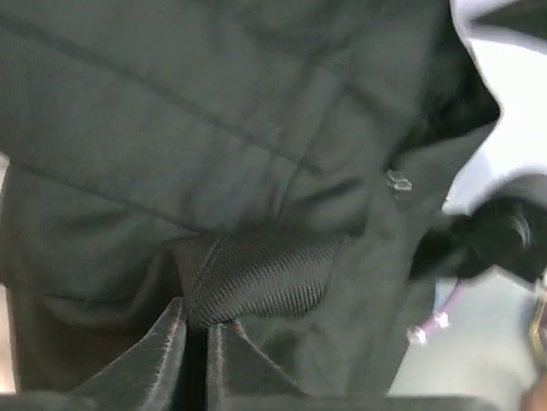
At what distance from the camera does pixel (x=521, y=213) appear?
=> Estimated at 0.366 m.
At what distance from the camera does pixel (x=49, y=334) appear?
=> Estimated at 0.172 m.
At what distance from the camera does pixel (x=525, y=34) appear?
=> Estimated at 0.282 m.
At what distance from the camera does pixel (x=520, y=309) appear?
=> Estimated at 0.715 m.
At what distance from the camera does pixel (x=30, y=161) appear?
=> Estimated at 0.184 m.
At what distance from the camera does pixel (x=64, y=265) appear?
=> Estimated at 0.181 m.
